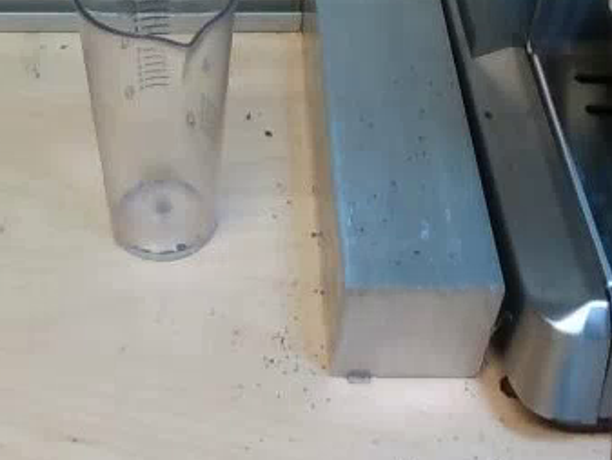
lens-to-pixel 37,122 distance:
0.456 m
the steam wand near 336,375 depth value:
No steam wand visible
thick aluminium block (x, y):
394,79
